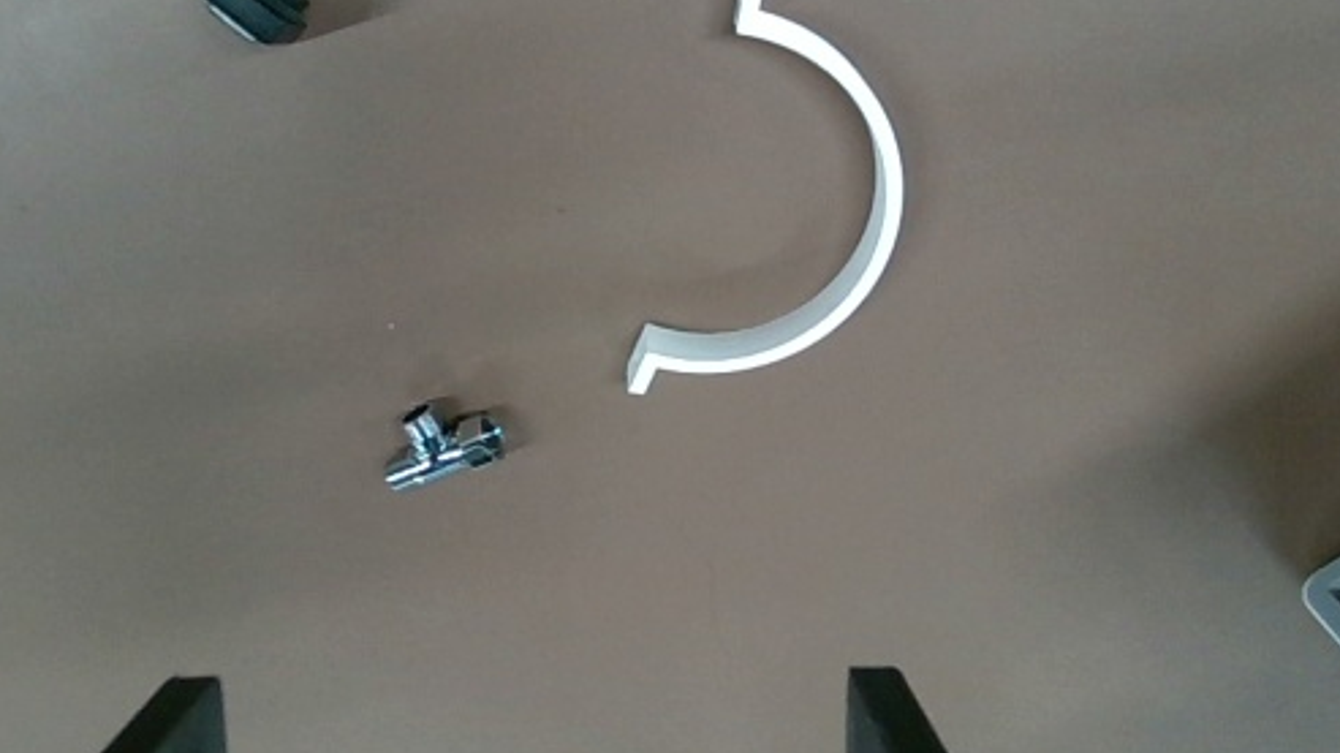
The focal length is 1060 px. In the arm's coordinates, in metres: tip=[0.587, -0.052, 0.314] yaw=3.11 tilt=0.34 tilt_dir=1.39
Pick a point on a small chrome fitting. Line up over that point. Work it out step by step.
Small chrome fitting: at (447, 441)
Where the gripper would land: (621, 134)
Error right in the picture ≈ -0.085 m
Error up in the picture ≈ -0.148 m
Picture right, in the arm's axes = (cos(yaw), sin(yaw)) = (cos(3.11), sin(3.11)) = (-1.000, 0.032)
Picture up, in the arm's axes = (-sin(yaw), cos(yaw)) = (-0.032, -1.000)
Move = error right × picture right + error up × picture up = -0.085 × (-1.000, 0.032) + (-0.148) × (-0.032, -1.000) = (0.090, 0.145) m
New position = tip + move = (0.587, -0.052) + (0.090, 0.145) = (0.677, 0.093) m
Distance to move = √(0.090² + 0.145²) = 0.171 m
Already lined up (within 0.02 m)? 0.171 ≥ 0.02, so no
